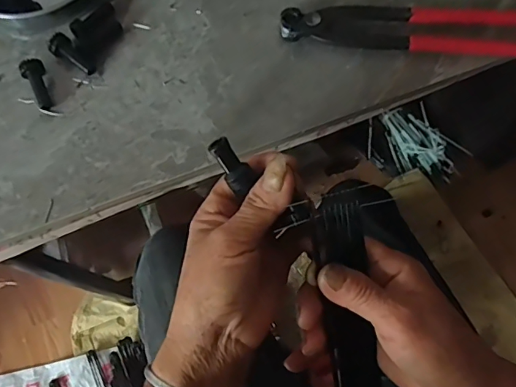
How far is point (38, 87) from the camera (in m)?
0.352
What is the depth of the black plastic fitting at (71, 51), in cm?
36.2
